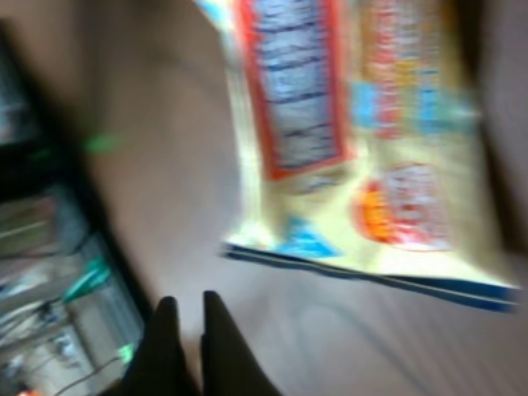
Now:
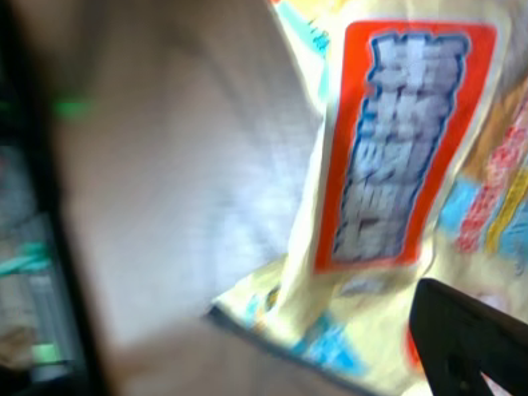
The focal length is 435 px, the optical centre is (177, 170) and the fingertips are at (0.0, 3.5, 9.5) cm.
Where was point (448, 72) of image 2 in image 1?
[312, 8]
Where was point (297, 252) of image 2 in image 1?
[253, 169]
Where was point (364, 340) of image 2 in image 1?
[331, 227]
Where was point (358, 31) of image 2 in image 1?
out of view
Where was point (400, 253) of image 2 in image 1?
[337, 151]
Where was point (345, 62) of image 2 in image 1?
[237, 22]
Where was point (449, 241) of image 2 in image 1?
[373, 132]
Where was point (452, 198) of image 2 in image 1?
[356, 98]
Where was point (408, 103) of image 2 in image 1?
[291, 37]
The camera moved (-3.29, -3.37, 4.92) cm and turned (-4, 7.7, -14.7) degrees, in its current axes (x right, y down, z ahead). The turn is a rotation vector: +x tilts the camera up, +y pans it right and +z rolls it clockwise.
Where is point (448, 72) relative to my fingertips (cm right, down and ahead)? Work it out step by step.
Same point in image 1: (312, 8)
Lens distortion: small
Without the rotation = (312, 8) rotated by (4, -7.7, 14.7) degrees = (293, 12)
Parallax in x = 293 − 448 = -155 px
Pixels from centre = 293 − 177 = 116 px
Depth = (focal length × move right − pixels from centre × move ahead) / parallax = (435 × (-3.29) − 116 × 4.92) / (-155) = (-1431.15 − 570.72) / (-155) = -2001.87 / (-155) = 12.9 cm
Right of the camera = (x − centre x) × depth / focal length = (448 − 177) × 12.9 / 435 = 8.0 cm
Down from the camera = (y − centre y) × depth / focal length = (72 − 170) × 12.9 / 435 = -2.9 cm
From the fingertips = (right, down, depth) − fingertips = (8.0, -2.9, 12.9) − (0.0, 3.5, 9.5) = (8.0, -6.4, 3.4) cm
Would closing now pinch that exact spot? no
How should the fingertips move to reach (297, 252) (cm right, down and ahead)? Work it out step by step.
Same point in image 1: (253, 169)
Lens distortion: small
Without the rotation = (253, 169) rotated by (4, -7.7, 14.7) degrees = (196, 151)
Parallax in x = 196 − 297 = -101 px
Pixels from centre = 196 − 177 = 19 px
Depth = (focal length × move right − pixels from centre × move ahead) / parallax = (435 × (-3.29) − 19 × 4.92) / (-101) = (-1431.15 − 93.48) / (-101) = -1524.63 / (-101) = 15.1 cm
Right of the camera = (x − centre x) × depth / focal length = (297 − 177) × 15.1 / 435 = 4.2 cm
Down from the camera = (y − centre y) × depth / focal length = (252 − 170) × 15.1 / 435 = 2.8 cm
From the fingertips = (right, down, depth) − fingertips = (4.2, 2.8, 15.1) − (0.0, 3.5, 9.5) = (4.2, -0.7, 5.6) cm
Would closing now pinch that exact spot? no
